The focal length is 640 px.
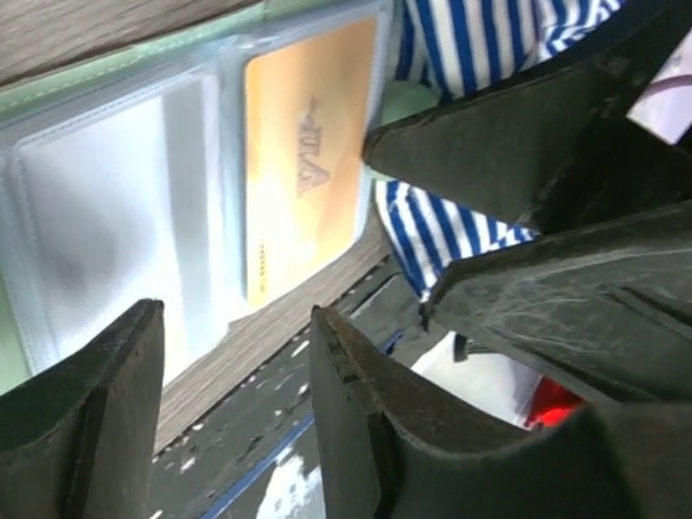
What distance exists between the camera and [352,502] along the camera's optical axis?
91 mm

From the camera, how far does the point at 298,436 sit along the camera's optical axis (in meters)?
0.30

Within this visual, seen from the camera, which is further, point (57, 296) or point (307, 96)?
point (307, 96)

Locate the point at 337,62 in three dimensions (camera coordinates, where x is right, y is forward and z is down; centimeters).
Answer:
(-0.3, 18.5, -5.7)

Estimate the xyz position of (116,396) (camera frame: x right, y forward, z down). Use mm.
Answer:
(-34, 90, 20)

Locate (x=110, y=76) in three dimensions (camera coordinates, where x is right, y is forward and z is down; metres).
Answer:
(-0.052, 0.134, -0.041)

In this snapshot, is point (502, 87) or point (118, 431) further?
point (502, 87)

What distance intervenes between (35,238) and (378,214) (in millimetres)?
168

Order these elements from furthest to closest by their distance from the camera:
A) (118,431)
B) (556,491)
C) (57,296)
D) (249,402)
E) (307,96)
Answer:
(249,402) → (307,96) → (57,296) → (118,431) → (556,491)

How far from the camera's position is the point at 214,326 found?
19.2 cm

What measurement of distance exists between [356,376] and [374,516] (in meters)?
0.03

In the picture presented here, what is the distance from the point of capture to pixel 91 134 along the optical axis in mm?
125

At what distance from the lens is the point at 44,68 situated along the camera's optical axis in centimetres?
12.2

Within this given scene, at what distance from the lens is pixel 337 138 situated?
20.2 centimetres

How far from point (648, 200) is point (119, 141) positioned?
0.531 feet

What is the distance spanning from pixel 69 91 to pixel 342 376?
0.08m

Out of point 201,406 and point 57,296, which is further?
point 201,406

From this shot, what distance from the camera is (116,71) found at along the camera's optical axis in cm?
13.5

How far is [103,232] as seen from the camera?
0.14 metres

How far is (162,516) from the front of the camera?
0.24 m

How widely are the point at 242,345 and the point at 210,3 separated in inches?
4.94

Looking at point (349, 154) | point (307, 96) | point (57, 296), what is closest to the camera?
point (57, 296)

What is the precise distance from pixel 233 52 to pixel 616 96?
0.433 feet
